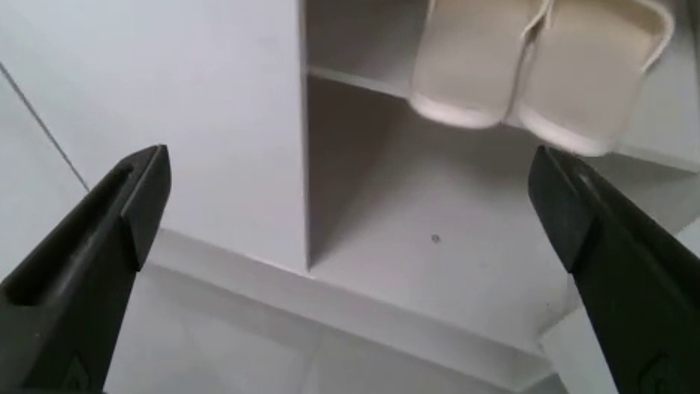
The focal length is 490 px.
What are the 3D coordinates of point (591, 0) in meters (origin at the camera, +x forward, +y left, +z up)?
(0.384, -0.187, 0.152)

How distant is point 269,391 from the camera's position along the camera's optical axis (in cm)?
60.8

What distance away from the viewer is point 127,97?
1.163 ft

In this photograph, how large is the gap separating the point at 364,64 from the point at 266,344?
0.409 meters

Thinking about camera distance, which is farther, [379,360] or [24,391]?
[379,360]

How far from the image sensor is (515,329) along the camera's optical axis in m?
0.508

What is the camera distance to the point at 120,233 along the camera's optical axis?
99mm

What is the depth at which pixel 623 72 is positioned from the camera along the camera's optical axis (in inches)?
14.37

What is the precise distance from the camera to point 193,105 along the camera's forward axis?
337mm

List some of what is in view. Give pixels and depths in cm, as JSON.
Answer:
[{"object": "cream slippers", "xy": [539, 52], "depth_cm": 37.0}]

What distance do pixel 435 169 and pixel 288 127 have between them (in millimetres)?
301

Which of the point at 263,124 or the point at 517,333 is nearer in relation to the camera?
the point at 263,124

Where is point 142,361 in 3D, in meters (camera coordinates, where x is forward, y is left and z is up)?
(0.614, 0.267, -0.212)

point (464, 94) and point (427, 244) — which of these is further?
point (427, 244)

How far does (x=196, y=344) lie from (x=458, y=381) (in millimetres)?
339

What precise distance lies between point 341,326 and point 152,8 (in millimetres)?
468

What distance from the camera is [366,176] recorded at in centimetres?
58.3

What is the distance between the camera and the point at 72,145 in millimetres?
445
